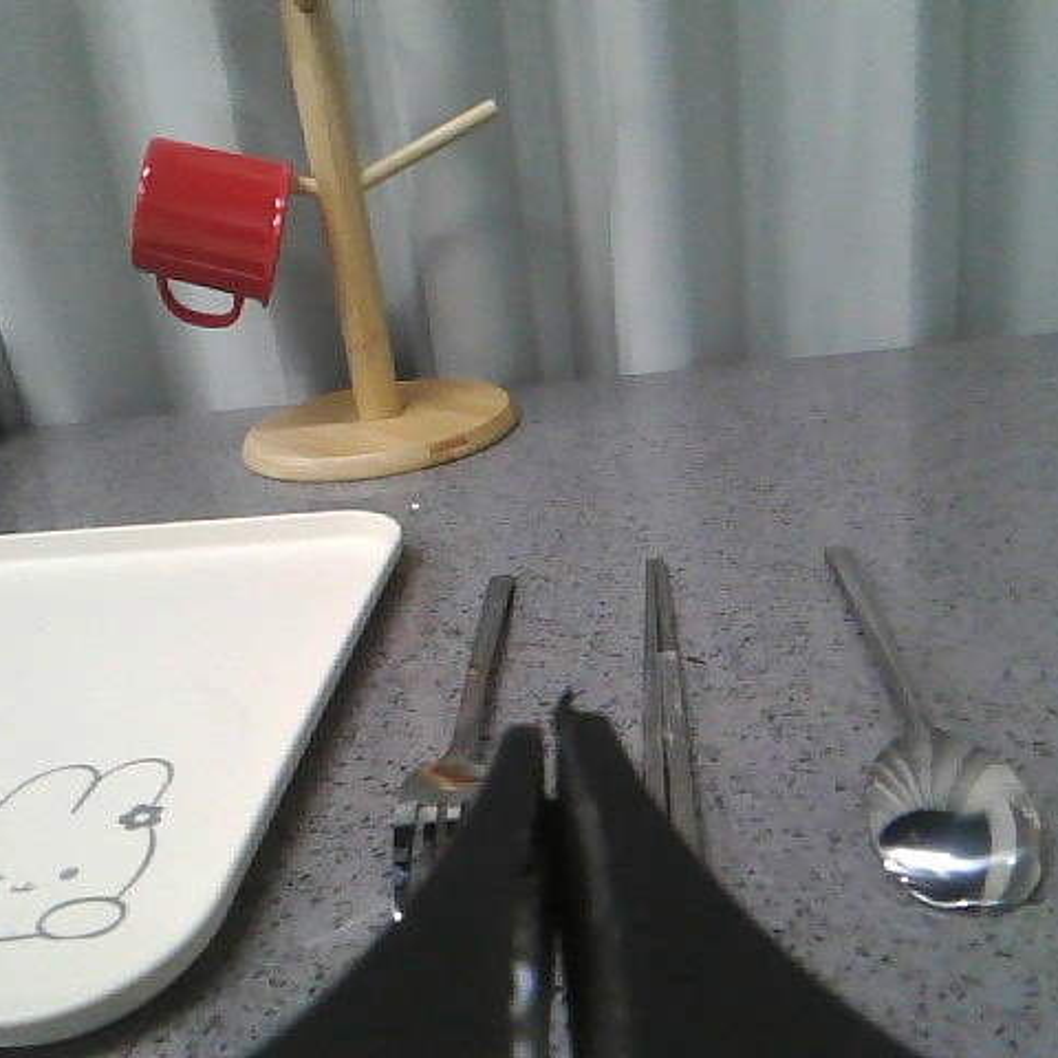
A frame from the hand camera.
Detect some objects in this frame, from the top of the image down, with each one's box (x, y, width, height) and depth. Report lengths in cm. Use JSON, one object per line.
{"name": "wooden mug rack", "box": [242, 0, 276, 481], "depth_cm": 57.6}
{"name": "red mug", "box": [132, 137, 161, 191], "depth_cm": 50.6}
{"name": "silver spoon", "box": [824, 547, 219, 363], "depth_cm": 25.1}
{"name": "silver fork", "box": [392, 575, 124, 346], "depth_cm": 25.9}

